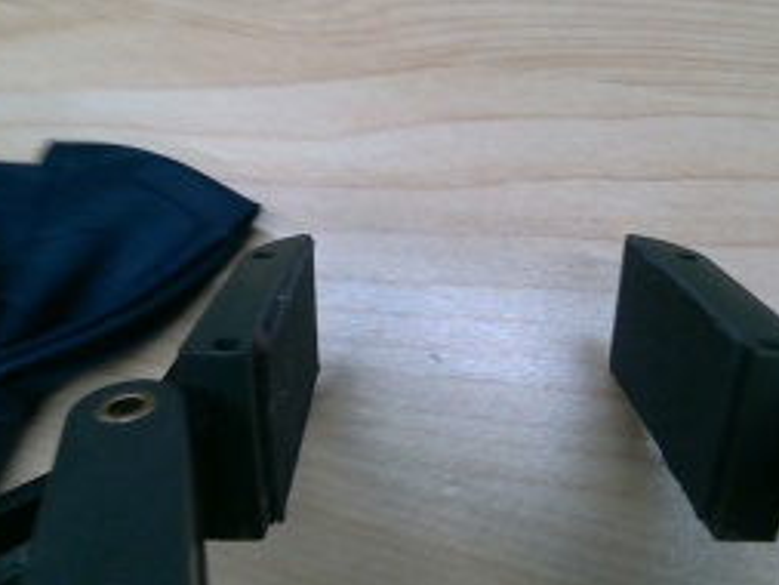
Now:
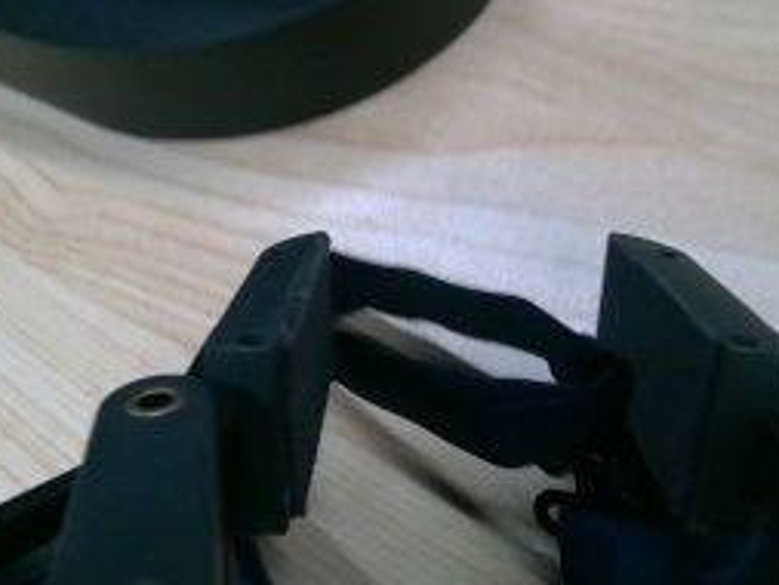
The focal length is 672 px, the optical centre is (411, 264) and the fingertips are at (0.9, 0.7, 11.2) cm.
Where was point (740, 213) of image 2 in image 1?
[165, 59]
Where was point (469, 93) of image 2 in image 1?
out of view
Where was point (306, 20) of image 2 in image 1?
out of view
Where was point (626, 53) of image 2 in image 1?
out of view
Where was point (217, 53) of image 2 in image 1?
out of view
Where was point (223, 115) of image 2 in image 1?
out of view
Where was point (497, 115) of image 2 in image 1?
out of view
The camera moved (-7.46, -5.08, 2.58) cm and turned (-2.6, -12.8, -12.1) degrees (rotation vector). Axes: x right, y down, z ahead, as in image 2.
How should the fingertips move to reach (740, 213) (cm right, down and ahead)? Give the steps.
Same point in image 1: (165, 59)
Lens distortion: small
With the camera's turn undone = (165, 59) rotated by (2.6, 12.8, 12.1) degrees = (370, 5)
Shift in x = 370 - 740 = -370 px
Pixels from centre = 370 - 411 = -41 px
Depth = (focal length × move right - pixels from centre × move ahead) / shift = (672 × (-7.46) - (-41) × 2.58) / (-370) = (-5013.12 - (-105.78)) / (-370) = -4907.34 / (-370) = 13.3 cm
Right of the camera = (x - centre x) × depth / focal length = (740 - 411) × 13.3 / 672 = 6.5 cm
Down from the camera = (y - centre y) × depth / focal length = (213 - 264) × 13.3 / 672 = -1.0 cm
Offset = (right, down, depth) - fingertips = (6.5, -1.0, 13.3) - (0.9, 0.7, 11.2) = (5.6, -1.7, 2.1) cm
Is that point where the fingertips would close? no
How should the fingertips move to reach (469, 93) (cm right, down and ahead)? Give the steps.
Same point in image 1: out of view, so can't triangulate
Depth by eye ≈ 15.5 cm
Right of the camera = (x - centre x) × depth / focal length = (469 - 411) × 15.5 / 672 = 1.3 cm
Down from the camera = (y - centre y) × depth / focal length = (93 - 264) × 15.5 / 672 = -3.9 cm
Offset = (right, down, depth) - fingertips = (1.3, -3.9, 15.5) - (0.9, 0.7, 11.2) = (0.4, -4.6, 4.3) cm
Is that point where the fingertips would close? no
